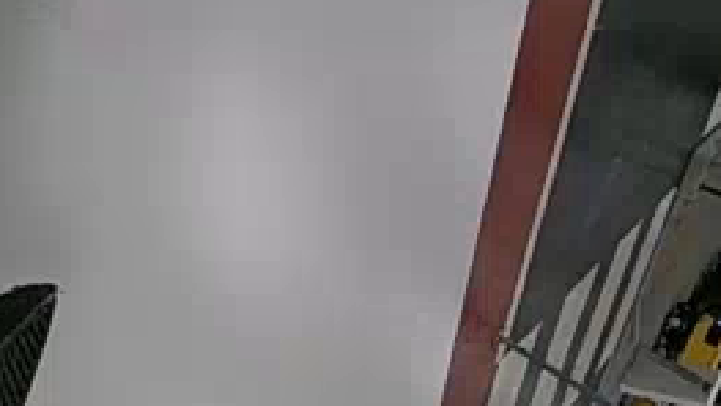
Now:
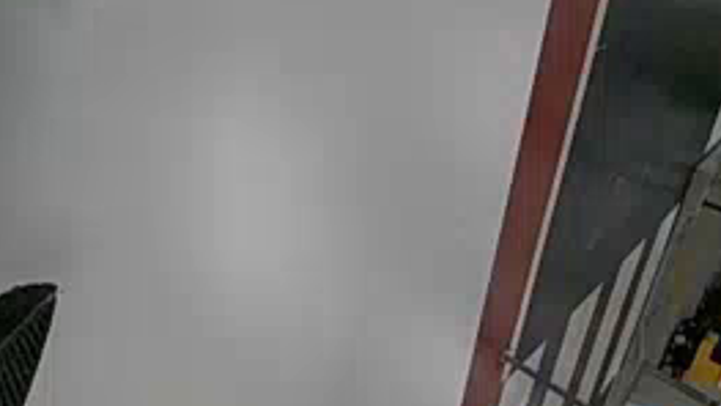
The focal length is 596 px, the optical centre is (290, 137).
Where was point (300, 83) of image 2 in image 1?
[270, 19]
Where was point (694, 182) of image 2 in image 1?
[692, 165]
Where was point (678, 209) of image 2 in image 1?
[675, 192]
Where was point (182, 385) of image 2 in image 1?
[151, 332]
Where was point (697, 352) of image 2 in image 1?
[692, 335]
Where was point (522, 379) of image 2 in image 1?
[516, 360]
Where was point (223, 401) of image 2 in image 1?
[195, 352]
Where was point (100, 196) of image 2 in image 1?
[55, 124]
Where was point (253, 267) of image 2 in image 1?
[224, 212]
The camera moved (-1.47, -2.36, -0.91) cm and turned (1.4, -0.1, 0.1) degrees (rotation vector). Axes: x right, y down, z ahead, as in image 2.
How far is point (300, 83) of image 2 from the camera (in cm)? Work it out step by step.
Match in image 1: (270, 19)
Lens distortion: small
With the camera's turn undone = (270, 19) rotated by (-1.4, 0.1, -0.1) degrees = (271, 34)
Shift in y = 34 - 83 = -49 px
Pixels from centre = 34 - 137 = -103 px
Depth = (focal length · move down - pixels from centre · move ahead) / shift = (596 · (-2.36) - (-103) · (-0.91)) / (-49) = (-1406.56 - 93.73) / (-49) = -1500.29 / (-49) = 30.6 cm
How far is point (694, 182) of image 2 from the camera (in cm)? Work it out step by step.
Match in image 1: (692, 165)
Lens distortion: small
With the camera's turn undone = (692, 165) rotated by (-1.4, 0.1, -0.1) degrees = (694, 179)
Shift in y = 179 - 182 = -3 px, too small to triangulate
Estimated depth ≈ 568.7 cm
